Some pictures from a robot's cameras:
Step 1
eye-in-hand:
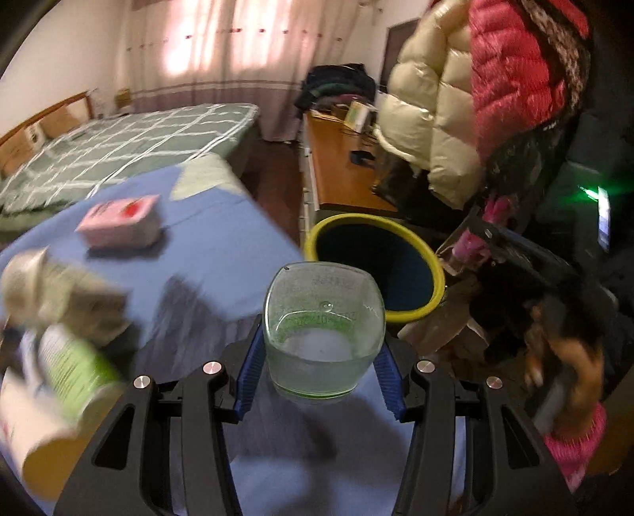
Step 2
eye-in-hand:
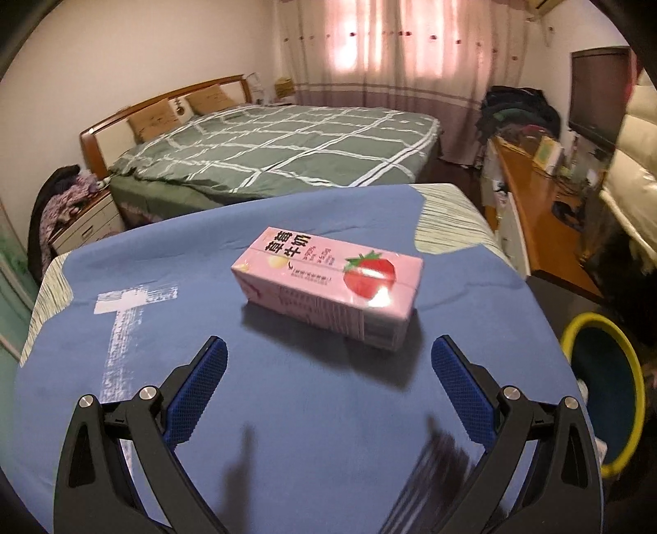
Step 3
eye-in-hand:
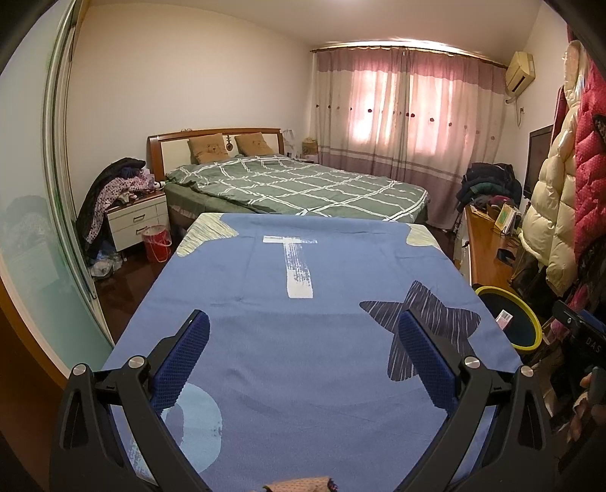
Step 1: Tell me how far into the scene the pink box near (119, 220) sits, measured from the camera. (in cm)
21.7 centimeters

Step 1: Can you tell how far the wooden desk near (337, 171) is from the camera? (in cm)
91.6 centimeters

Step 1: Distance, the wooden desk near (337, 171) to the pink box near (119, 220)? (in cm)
82.9 centimeters

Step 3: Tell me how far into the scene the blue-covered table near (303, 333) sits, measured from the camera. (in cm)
29.2 centimeters

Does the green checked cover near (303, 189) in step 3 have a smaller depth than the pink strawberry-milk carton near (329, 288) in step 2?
No

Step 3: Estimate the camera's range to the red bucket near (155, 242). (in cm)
166.9 centimeters

